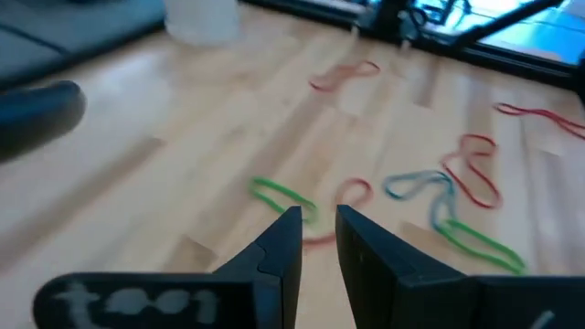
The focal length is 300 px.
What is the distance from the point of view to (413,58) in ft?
1.86

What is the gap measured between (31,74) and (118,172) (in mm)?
227

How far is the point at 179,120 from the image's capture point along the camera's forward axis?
1.205 feet

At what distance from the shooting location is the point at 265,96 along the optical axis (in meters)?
0.42

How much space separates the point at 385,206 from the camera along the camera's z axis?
0.983 feet

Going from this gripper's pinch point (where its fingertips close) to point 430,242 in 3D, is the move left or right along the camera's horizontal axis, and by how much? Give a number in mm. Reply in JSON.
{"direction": "right", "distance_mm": 116}

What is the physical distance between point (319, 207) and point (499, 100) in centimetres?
39.5

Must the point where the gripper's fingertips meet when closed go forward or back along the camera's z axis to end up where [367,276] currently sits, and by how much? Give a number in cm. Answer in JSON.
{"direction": "back", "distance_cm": 3.6}

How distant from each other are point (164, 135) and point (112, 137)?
2.23 inches

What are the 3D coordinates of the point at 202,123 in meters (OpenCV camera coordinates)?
(-0.114, -0.054, 0.367)

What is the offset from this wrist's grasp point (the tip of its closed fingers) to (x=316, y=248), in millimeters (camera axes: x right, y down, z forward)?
(9, 52, 151)

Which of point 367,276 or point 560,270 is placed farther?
point 560,270

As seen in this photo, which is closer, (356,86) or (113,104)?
(113,104)

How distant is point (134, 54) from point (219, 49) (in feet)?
0.45

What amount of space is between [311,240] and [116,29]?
50.0 cm

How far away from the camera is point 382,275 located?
0.213 feet

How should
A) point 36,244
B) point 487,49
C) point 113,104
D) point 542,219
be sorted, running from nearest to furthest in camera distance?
point 36,244, point 542,219, point 113,104, point 487,49

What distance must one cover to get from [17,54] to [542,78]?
33.70 inches

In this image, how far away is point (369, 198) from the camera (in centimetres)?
30.6

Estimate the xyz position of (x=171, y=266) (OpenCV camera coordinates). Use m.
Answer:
(-0.099, 0.080, 0.236)

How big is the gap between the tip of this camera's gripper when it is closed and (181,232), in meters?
0.19

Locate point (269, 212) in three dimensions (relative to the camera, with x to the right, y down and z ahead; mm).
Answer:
(-24, 43, 282)

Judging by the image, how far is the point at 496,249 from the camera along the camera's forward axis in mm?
275

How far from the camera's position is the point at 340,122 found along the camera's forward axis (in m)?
0.40

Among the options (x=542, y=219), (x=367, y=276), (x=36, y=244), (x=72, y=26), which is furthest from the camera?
(x=72, y=26)

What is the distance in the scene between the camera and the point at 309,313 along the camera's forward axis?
221 millimetres

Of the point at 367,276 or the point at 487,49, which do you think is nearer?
the point at 367,276
